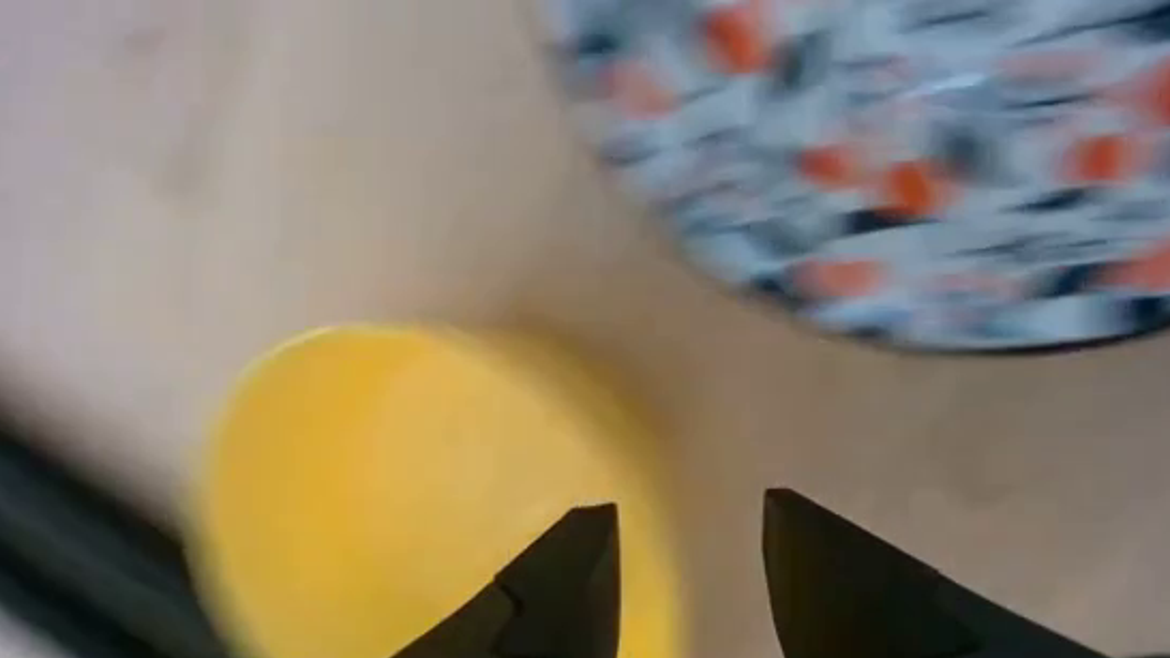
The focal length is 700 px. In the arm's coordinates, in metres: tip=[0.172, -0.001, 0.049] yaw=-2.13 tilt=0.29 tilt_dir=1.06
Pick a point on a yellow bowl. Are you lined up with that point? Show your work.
Yellow bowl: at (410, 442)
Spot straight below the gripper: (745, 365)
Error right in the image ~ -0.096 m
Error up in the image ~ -0.031 m
Image right, in the arm's axes = (cos(yaw), sin(yaw)) = (cos(-2.13), sin(-2.13)) = (-0.531, -0.848)
Image up, in the arm's axes = (-sin(yaw), cos(yaw)) = (0.848, -0.531)
Move = error right * image right + error up * image up = -0.096 * (-0.531, -0.848) + (-0.031) * (0.848, -0.531) = (0.025, 0.098) m
Goal = tip + move = (0.172, -0.001) + (0.025, 0.098) = (0.197, 0.097) m
Length of the move = sqrt(0.025**2 + 0.098**2) = 0.101 m
Lined up (within 0.02 m)? 0.101 >= 0.02, so no
